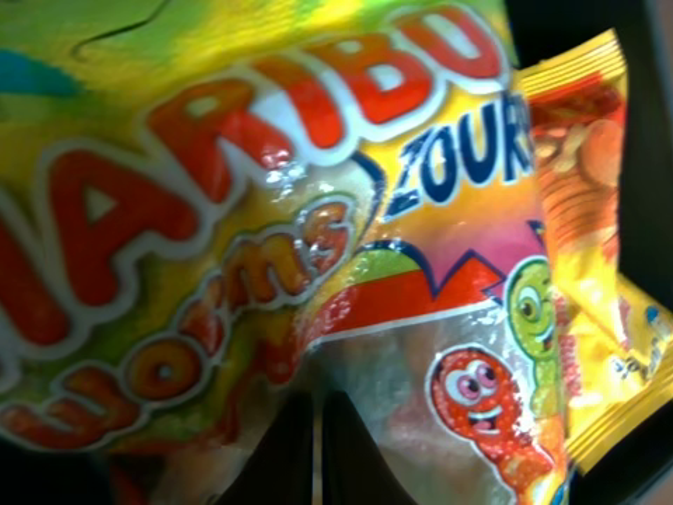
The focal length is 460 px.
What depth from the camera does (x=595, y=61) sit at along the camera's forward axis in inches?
5.64

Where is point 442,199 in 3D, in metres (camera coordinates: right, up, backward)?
(0.022, 0.011, -0.096)

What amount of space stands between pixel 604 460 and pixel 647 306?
0.052 m

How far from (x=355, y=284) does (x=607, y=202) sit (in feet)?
0.272

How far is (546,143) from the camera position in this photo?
12.8cm

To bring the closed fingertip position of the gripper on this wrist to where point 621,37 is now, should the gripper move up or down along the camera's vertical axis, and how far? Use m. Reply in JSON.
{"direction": "up", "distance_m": 0.101}

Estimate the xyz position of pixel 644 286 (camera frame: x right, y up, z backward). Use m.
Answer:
(0.110, -0.012, -0.167)

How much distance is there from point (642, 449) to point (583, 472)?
2.8cm

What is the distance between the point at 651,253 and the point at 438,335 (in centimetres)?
11.3

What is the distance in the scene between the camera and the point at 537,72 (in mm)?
141

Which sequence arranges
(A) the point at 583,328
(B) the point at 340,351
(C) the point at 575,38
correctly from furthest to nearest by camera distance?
1. (C) the point at 575,38
2. (A) the point at 583,328
3. (B) the point at 340,351

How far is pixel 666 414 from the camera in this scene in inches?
6.32

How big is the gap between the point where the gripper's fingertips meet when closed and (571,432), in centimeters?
8.7

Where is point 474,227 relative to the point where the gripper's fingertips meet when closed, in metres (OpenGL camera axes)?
(0.035, 0.039, -0.003)

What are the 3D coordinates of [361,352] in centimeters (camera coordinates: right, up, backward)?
(0.5, -2.0, -9.0)

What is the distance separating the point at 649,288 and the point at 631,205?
32 mm

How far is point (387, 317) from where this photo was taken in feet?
0.299

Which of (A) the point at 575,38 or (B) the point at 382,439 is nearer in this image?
(B) the point at 382,439

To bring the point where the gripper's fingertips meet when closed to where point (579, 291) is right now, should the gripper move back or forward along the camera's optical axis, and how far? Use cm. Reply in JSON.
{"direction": "forward", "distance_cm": 3.3}

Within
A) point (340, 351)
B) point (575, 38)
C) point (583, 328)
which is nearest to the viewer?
point (340, 351)

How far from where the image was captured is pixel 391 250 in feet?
0.304

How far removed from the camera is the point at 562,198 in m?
0.128

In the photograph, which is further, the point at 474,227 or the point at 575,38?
the point at 575,38

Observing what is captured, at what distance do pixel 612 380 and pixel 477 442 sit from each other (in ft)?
0.226

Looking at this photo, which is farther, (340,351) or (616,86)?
(616,86)

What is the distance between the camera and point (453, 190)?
0.316 ft

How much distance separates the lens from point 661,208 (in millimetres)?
153
